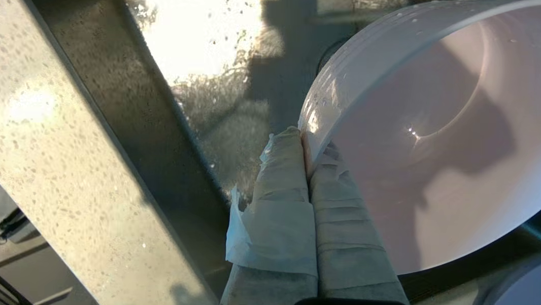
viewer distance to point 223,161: 0.524 m
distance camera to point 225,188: 0.538 m
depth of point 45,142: 0.267 m
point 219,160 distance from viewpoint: 0.522 m
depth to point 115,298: 0.320 m
